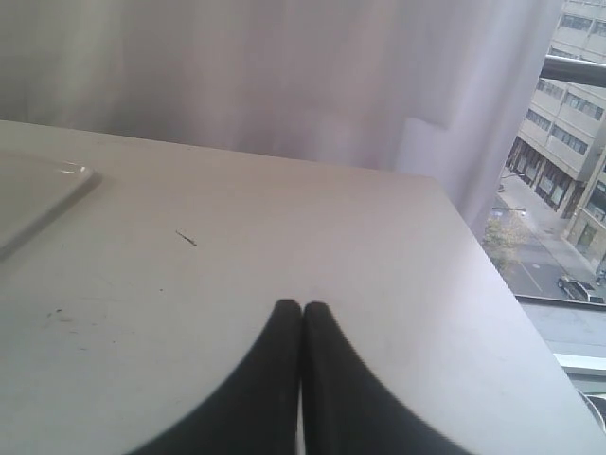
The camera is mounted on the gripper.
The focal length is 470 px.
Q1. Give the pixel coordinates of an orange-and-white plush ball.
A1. Not in frame

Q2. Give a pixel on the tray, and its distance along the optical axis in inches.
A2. column 38, row 194, 21.1in

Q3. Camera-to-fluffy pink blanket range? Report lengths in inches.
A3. No fluffy pink blanket in this image

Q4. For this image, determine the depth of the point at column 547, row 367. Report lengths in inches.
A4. 15.1

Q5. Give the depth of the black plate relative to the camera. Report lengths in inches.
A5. Black plate not found

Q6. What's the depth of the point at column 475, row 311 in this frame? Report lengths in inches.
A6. 17.3

